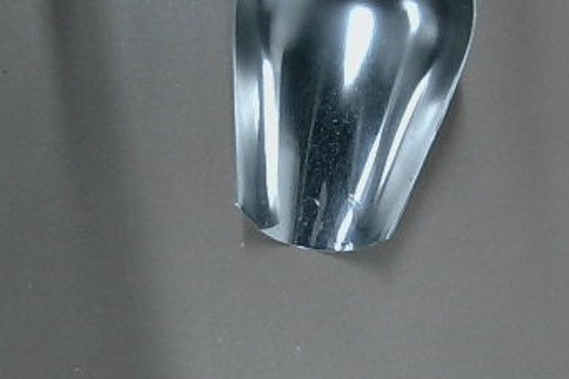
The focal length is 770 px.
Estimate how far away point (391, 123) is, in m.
0.324
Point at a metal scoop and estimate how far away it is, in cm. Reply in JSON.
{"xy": [355, 24], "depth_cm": 31.7}
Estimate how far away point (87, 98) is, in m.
0.344
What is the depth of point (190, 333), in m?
0.350
